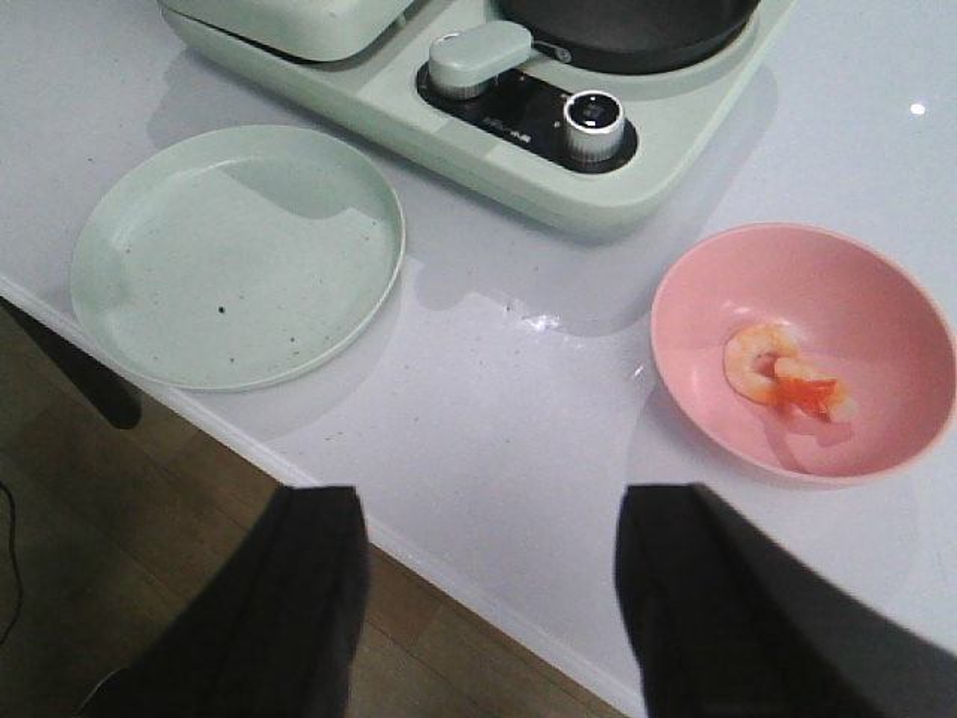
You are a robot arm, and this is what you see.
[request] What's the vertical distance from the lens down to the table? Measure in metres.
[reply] 0.347
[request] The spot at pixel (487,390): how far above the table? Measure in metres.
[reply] 0.000
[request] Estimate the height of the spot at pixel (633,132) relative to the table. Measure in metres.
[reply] 0.063
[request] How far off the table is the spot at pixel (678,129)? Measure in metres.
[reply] 0.060
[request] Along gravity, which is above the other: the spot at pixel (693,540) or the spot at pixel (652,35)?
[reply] spot at pixel (693,540)
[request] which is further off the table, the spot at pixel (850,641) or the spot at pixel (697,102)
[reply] spot at pixel (850,641)
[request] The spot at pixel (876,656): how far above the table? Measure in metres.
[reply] 0.270
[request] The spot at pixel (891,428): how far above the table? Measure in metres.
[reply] 0.031
